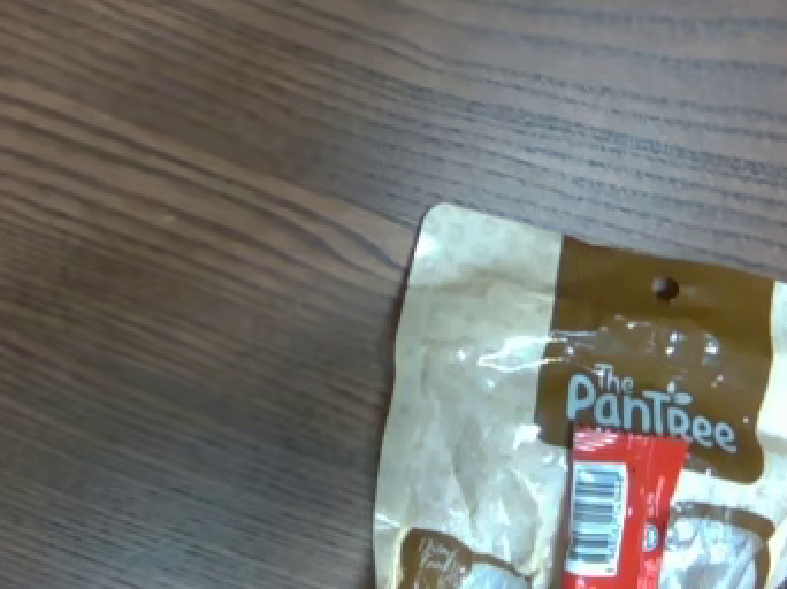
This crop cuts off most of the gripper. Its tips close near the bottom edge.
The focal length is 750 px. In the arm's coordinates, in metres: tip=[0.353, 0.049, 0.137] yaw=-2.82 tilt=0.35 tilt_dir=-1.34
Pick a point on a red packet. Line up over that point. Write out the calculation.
Red packet: pixel (622, 465)
Spot straight below the gripper: (358, 366)
Gap right in the image ≈ 0.076 m
Gap up in the image ≈ -0.022 m
Image right, in the arm's axes = (cos(yaw), sin(yaw)) = (cos(-2.82), sin(-2.82)) = (-0.949, -0.316)
Image up, in the arm's axes = (-sin(yaw), cos(yaw)) = (0.316, -0.949)
Move = gap right * image right + gap up * image up = 0.076 * (-0.949, -0.316) + (-0.022) * (0.316, -0.949) = (-0.079, -0.003) m
New position = tip + move = (0.353, 0.049) + (-0.079, -0.003) = (0.274, 0.046) m
Length of the move = sqrt((-0.079)^2 + (-0.003)^2) = 0.079 m
Lined up to begin with (within 0.02 m)? 0.079 >= 0.02, so no
